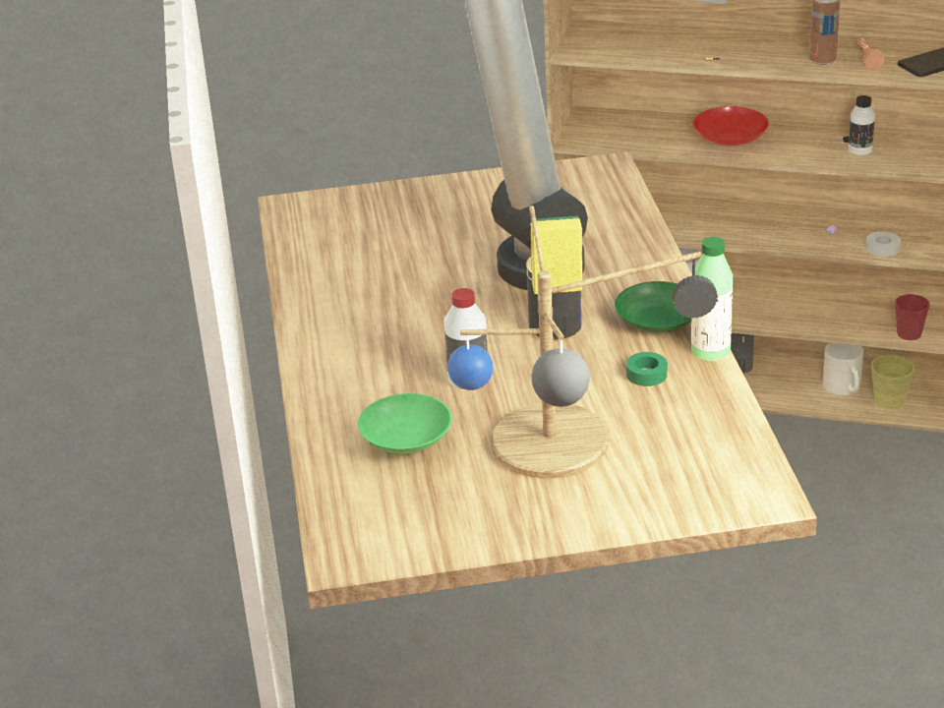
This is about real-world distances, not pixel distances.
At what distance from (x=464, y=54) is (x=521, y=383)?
3.27 metres

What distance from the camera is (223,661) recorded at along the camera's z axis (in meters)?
3.35

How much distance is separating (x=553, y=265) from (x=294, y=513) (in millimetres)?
1565

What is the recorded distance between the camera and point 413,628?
133.71 inches

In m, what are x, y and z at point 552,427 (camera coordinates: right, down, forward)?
(0.102, 0.093, 2.286)

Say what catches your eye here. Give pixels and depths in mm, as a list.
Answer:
- bowl (404, 423): 2356 mm
- ball (560, 378): 2015 mm

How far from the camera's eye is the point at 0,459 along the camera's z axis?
3915mm

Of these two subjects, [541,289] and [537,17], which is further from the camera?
[537,17]

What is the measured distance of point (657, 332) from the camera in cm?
249.7

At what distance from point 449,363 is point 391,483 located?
0.17 m

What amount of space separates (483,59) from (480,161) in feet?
8.29

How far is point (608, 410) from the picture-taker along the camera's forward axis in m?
2.36

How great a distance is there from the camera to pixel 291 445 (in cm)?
233.4

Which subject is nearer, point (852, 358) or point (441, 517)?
point (441, 517)

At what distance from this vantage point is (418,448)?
2.27 meters

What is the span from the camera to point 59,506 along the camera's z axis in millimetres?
3765

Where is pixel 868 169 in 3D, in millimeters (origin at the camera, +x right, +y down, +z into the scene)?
(781, -363, 3550)

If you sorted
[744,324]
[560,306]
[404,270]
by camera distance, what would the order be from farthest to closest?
[744,324] > [404,270] > [560,306]
